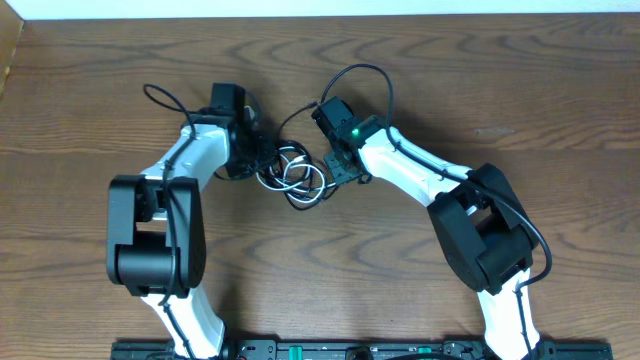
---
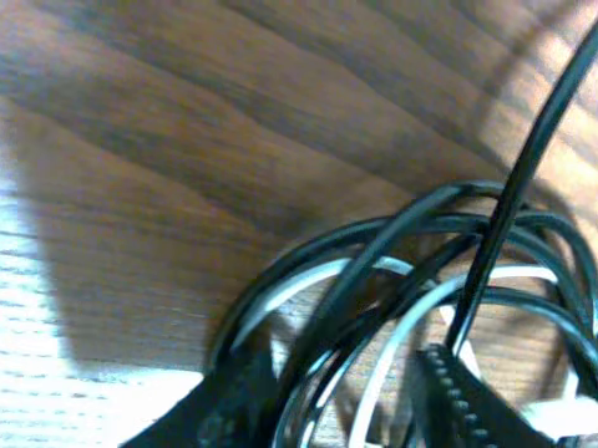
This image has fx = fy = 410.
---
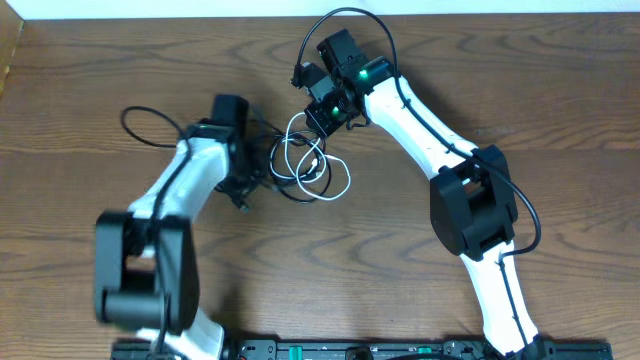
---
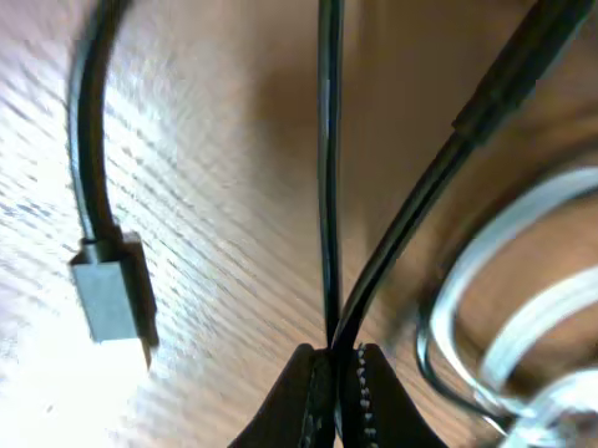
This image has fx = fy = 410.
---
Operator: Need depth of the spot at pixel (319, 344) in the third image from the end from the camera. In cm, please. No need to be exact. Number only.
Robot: 9
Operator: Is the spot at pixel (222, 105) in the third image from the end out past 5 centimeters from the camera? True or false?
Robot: True
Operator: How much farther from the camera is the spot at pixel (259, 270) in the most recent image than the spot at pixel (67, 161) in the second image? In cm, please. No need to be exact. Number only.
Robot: 5
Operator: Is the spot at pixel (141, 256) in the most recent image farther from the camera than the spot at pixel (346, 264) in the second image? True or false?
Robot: True
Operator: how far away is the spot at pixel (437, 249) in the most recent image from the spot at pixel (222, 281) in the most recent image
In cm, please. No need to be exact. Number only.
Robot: 7
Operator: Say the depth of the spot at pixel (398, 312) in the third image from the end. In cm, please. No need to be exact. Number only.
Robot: 10
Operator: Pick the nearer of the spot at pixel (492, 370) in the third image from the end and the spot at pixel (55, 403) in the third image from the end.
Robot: spot at pixel (55, 403) in the third image from the end
